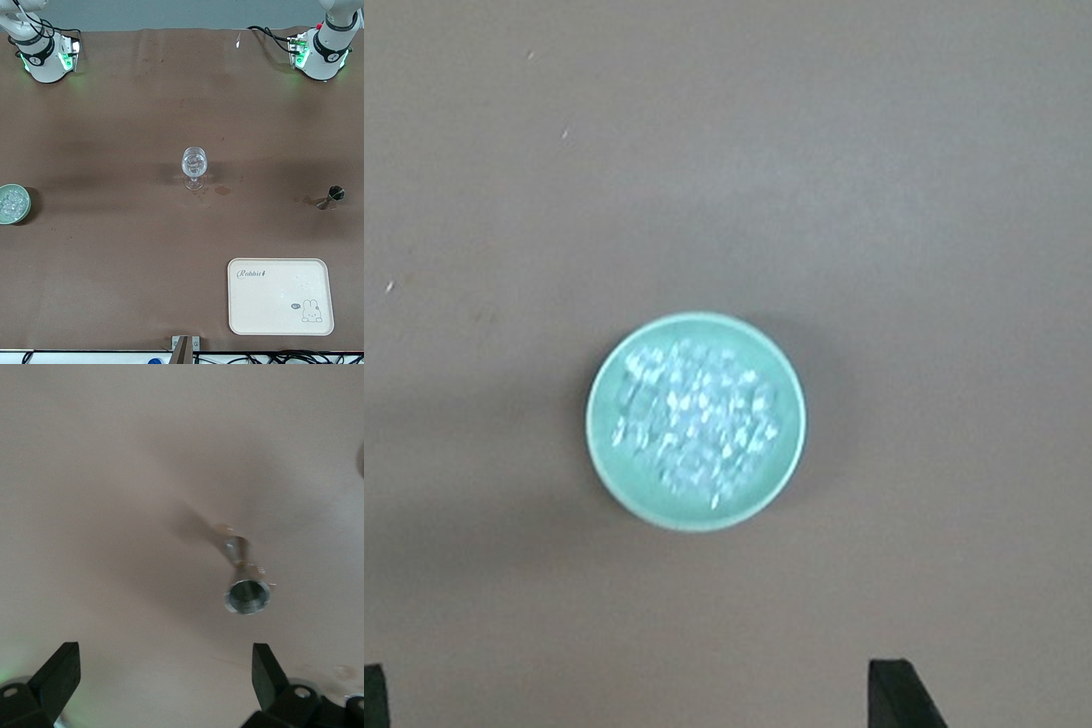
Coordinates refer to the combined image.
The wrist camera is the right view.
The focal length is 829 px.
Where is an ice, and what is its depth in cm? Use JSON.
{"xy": [693, 413], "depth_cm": 53.6}
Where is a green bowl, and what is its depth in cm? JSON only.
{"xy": [616, 461], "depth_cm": 53.1}
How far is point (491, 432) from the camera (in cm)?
56.3
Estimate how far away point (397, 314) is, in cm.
55.4
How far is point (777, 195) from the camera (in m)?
0.55
